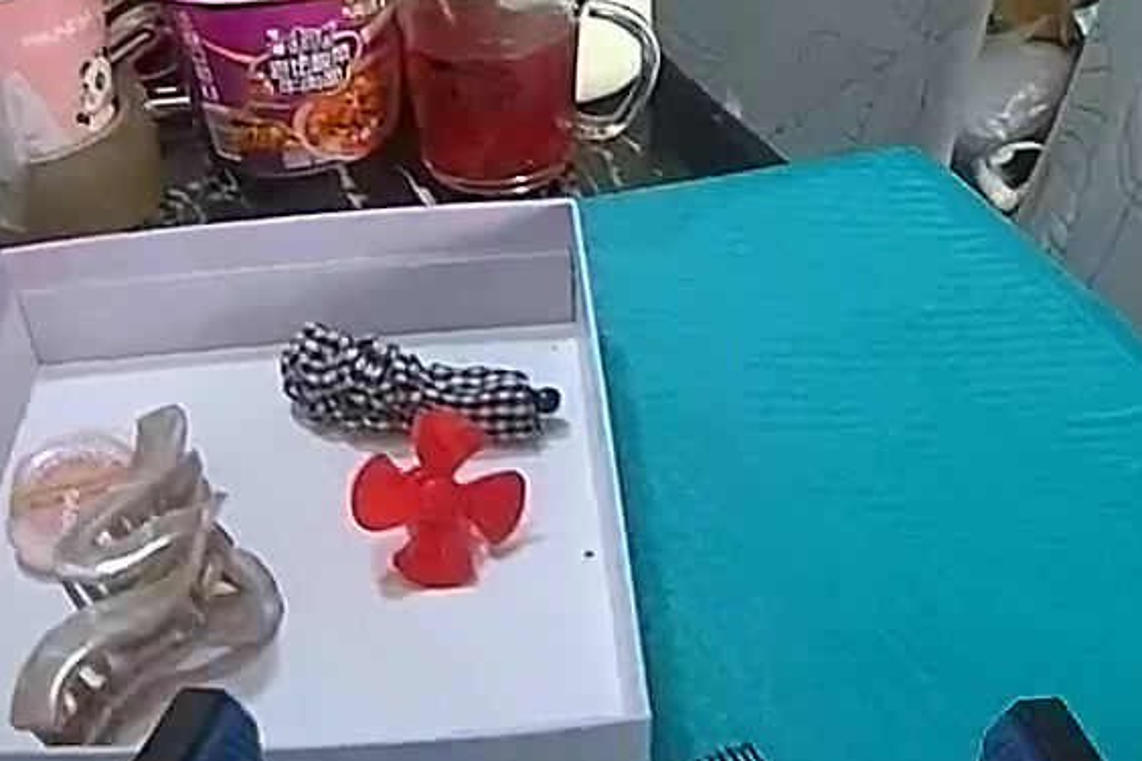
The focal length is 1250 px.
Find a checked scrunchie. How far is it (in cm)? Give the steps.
Location: (414, 385)
Edge pixels: (279, 368), (552, 426)
Size in the image = sqrt((552 - 279)^2 + (426 - 368)^2) = 279 px
True size: about 9.6 cm
Depth = focal length * true size / size in the image = 1250 * 9.6 / 279 = 43.0 cm
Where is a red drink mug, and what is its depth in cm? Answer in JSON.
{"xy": [495, 75], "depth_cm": 52.1}
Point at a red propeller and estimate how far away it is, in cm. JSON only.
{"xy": [438, 511], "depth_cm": 37.2}
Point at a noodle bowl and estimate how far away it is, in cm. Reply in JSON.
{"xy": [292, 55], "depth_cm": 53.7}
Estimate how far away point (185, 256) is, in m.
0.43
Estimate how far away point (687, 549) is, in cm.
39.1
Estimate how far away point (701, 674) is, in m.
0.35
